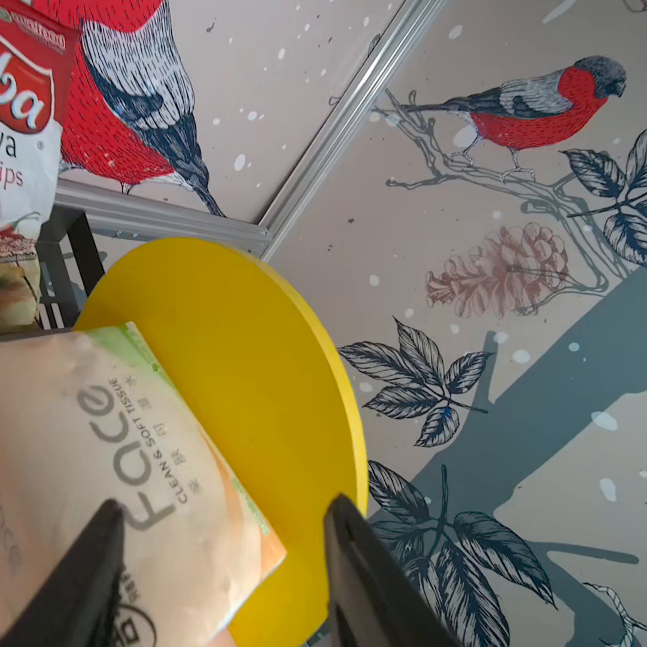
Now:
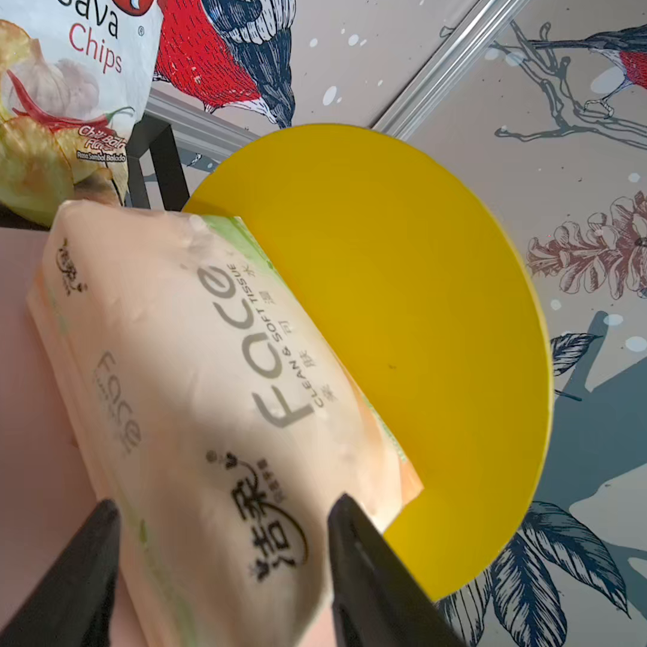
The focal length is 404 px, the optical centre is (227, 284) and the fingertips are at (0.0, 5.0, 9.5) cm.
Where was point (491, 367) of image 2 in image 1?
[315, 437]
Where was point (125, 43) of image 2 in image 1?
[25, 160]
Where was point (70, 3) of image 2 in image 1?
out of view
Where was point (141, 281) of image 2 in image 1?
[22, 416]
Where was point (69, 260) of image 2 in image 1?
out of view
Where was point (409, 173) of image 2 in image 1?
[244, 280]
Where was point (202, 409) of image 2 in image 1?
[69, 529]
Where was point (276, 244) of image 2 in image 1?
[160, 339]
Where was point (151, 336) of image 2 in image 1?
[29, 467]
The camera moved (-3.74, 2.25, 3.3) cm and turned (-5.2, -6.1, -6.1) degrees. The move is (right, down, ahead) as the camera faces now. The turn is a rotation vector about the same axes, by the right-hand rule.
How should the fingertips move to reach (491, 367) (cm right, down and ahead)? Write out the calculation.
Same point in image 1: (315, 437)
Lens distortion: small
Without the rotation = (315, 437) rotated by (5.2, 6.1, 6.1) degrees = (343, 410)
Parallax in x = 343 - 491 = -148 px
Pixels from centre = 343 - 227 = 116 px
Depth = (focal length * move right - pixels from centre * move ahead) / parallax = (404 * (-3.74) - 116 * 3.3) / (-148) = (-1510.96 - 382.8) / (-148) = -1893.76 / (-148) = 12.8 cm
Right of the camera = (x - centre x) * depth / focal length = (491 - 227) * 12.8 / 404 = 8.4 cm
Down from the camera = (y - centre y) * depth / focal length = (367 - 284) * 12.8 / 404 = 2.6 cm
From the fingertips = (right, down, depth) - fingertips = (8.4, 2.6, 12.8) - (0.0, 5.0, 9.5) = (8.4, -2.4, 3.3) cm
Between the fingers? no
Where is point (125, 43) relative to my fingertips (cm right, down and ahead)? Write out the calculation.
Same point in image 1: (25, 160)
Lens distortion: small, but non-square pixels can throw off triangulation
Depth ~ 26.1 cm
Right of the camera ~ -6.6 cm
Down from the camera ~ -14.5 cm
From the fingertips = (right, down, depth) - fingertips = (-6.6, -14.5, 26.1) - (0.0, 5.0, 9.5) = (-6.6, -19.5, 16.6) cm
Between the fingers? no
